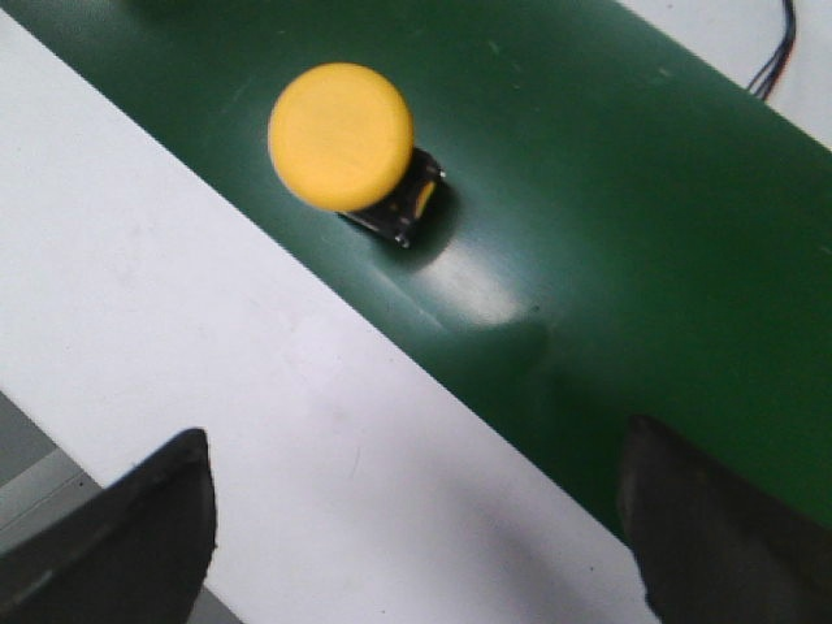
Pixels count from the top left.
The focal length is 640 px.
How broad is the yellow button at (342, 122)?
33 mm
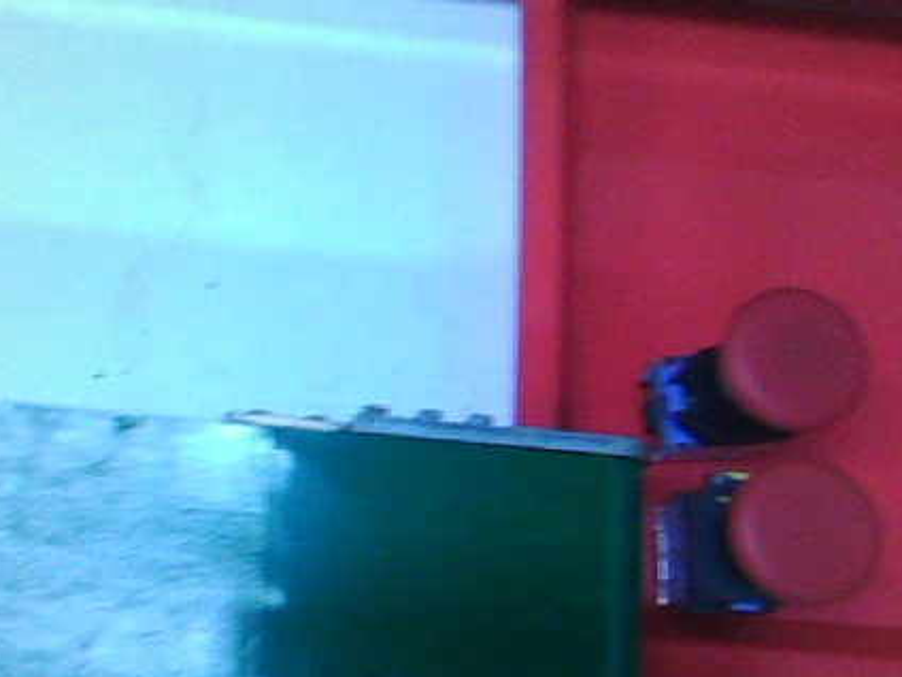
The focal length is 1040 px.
How broad is the red-capped button at (805, 526)?
37 mm
